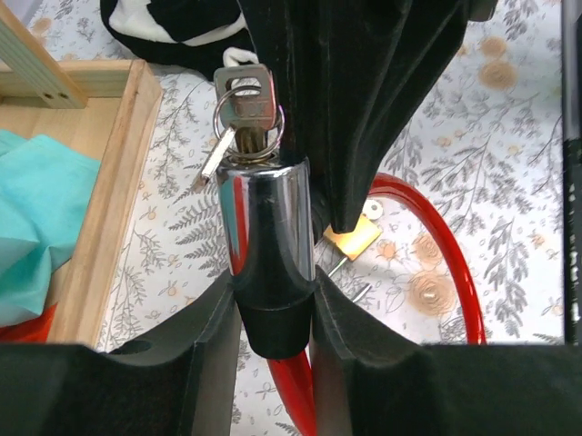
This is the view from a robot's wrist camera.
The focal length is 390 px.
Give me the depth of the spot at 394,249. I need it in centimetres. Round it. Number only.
37
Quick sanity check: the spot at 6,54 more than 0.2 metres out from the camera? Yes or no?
Yes.
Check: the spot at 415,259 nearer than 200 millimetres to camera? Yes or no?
No.
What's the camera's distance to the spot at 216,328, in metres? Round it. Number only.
0.09
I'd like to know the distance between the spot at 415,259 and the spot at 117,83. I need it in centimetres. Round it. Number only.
38
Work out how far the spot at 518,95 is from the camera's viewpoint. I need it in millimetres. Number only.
422
